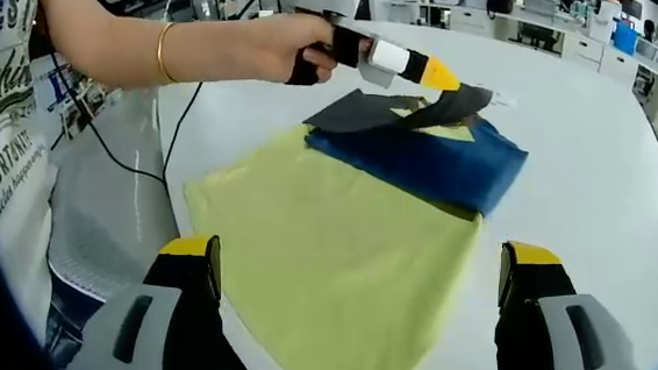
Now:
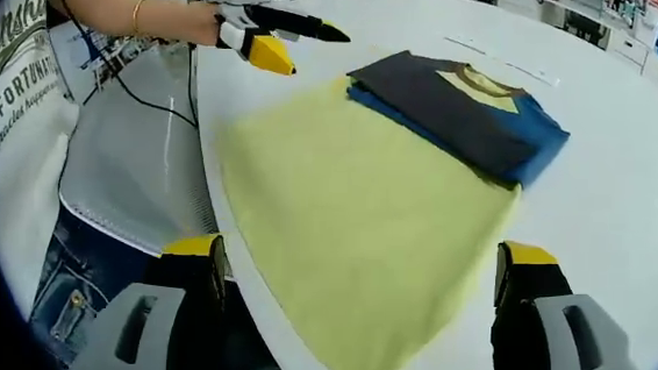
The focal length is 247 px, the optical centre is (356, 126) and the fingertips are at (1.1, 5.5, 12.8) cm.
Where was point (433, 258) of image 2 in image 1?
[403, 293]
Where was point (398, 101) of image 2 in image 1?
[355, 145]
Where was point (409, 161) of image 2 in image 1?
[370, 204]
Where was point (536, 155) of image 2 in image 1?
[495, 181]
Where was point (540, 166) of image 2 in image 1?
[499, 192]
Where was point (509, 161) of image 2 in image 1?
[468, 191]
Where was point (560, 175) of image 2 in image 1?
[522, 195]
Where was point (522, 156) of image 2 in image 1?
[481, 184]
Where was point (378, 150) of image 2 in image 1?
[339, 197]
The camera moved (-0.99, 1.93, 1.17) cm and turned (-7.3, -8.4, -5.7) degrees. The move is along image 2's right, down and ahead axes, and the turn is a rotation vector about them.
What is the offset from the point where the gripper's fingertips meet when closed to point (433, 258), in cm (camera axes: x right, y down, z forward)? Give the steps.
Same point in image 1: (403, 293)
Lens distortion: too large to triangulate
Depth ≈ 17.7 cm
Right of the camera ≈ 6.3 cm
Down from the camera ≈ 11.0 cm
From the fingertips = (right, down, depth) − fingertips = (6.3, 11.0, 17.7) − (1.1, 5.5, 12.8) = (5.2, 5.5, 4.9) cm
Is that point where the fingertips would close? no
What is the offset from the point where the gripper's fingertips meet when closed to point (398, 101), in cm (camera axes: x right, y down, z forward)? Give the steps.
Same point in image 1: (355, 145)
Lens distortion: small
Corrected for the turn = (355, 145) rotated by (7.3, 8.4, 5.7) degrees = (391, 115)
Disparity in y = 115 − 101 = 14 px
Pixels from centre = 115 − 126 = -11 px
Depth = (focal length × move down − pixels from centre × move ahead) / disparity = (247 × 1.93 − (-11) × 1.17) / 14 = (476.71 − (-12.87)) / 14 = 489.58 / 14 = 35.0 cm
Right of the camera = (x − centre x) × depth / focal length = (398 − 356) × 35.0 / 247 = 6.0 cm
Down from the camera = (y − centre y) × depth / focal length = (101 − 126) × 35.0 / 247 = -3.5 cm
From the fingertips = (right, down, depth) − fingertips = (6.0, -3.5, 35.0) − (1.1, 5.5, 12.8) = (4.9, -9.0, 22.2) cm
Is that point where the fingertips would close? no
